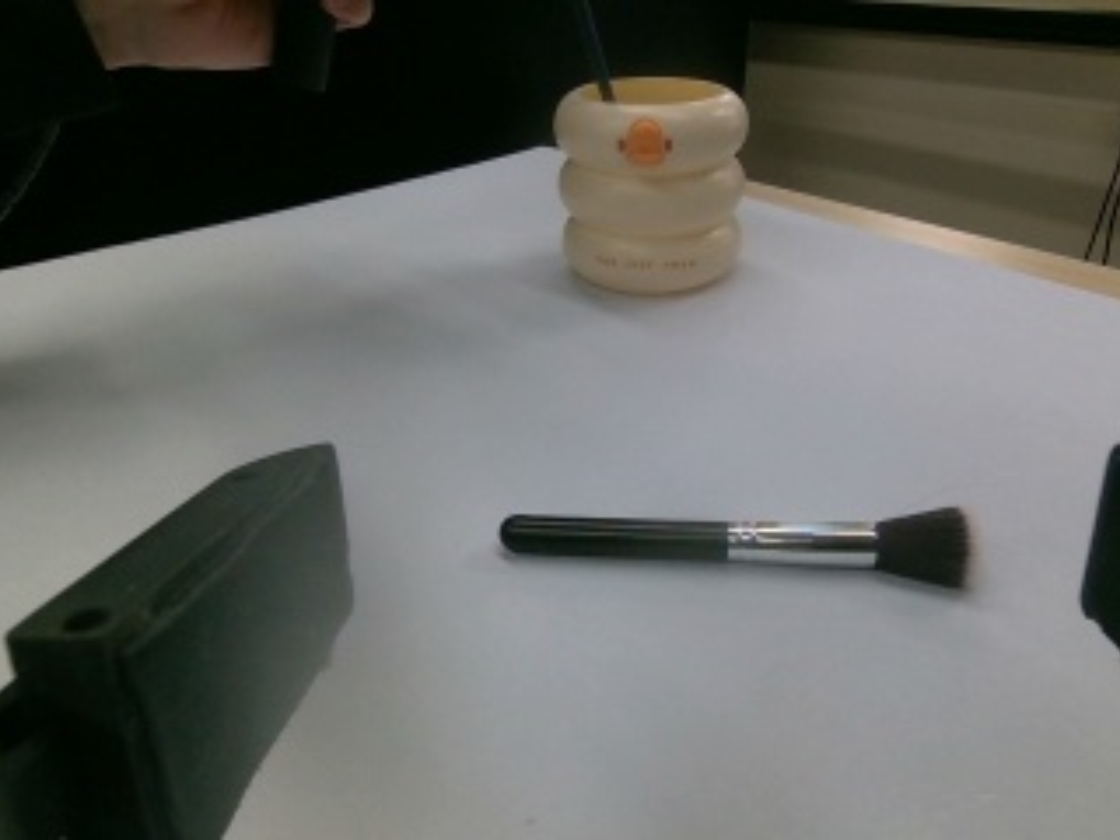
Scanning this photo from top to bottom, which of the cup at (649, 145) or the brush at (911, 547) do you reach last?
Answer: The brush.
With +z pointing forward from the camera, does the brush at (911, 547) have the greater z coordinate compared with the cup at (649, 145)?
Answer: No.
If you pan a magnifier downward starting at the photo's top edge, which of the brush at (911, 547) or the cup at (649, 145) does it pass over first?
Answer: The cup.
Would the cup at (649, 145) lead if the cup at (649, 145) and the brush at (911, 547) got reeled in toward the camera together?
Answer: No.
If the cup at (649, 145) were pushed toward the right edge of the photo, would it get horizontally farther from the brush at (911, 547)?
Answer: No.
If the cup at (649, 145) were mistakenly moved to exactly where the brush at (911, 547) is, would it shift to the right or left?
Answer: Right.
